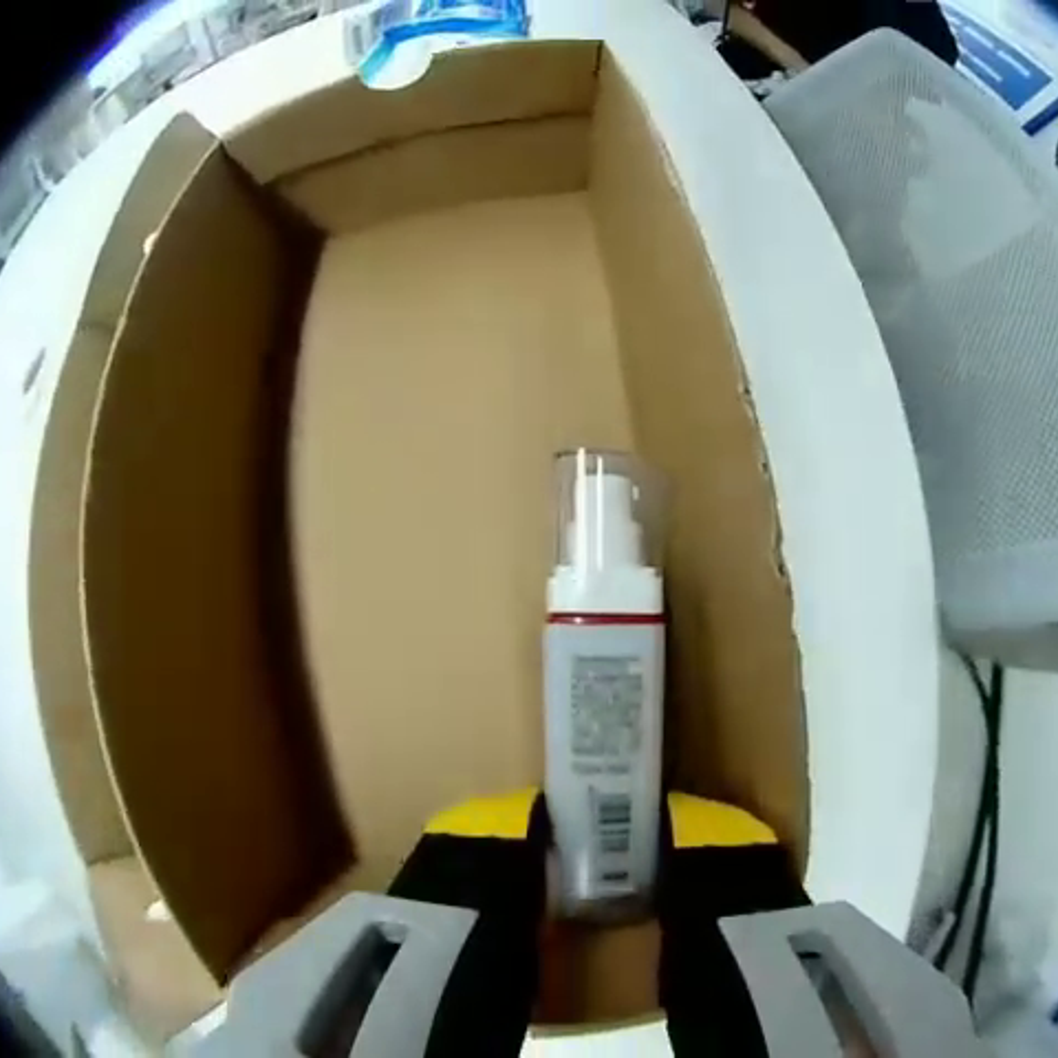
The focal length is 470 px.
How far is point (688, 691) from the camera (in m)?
0.13
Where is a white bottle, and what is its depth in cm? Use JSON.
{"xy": [607, 583], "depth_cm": 10.0}
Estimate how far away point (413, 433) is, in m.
0.15
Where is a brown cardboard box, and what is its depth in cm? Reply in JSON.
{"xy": [411, 292], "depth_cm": 15.3}
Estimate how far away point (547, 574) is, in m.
0.15
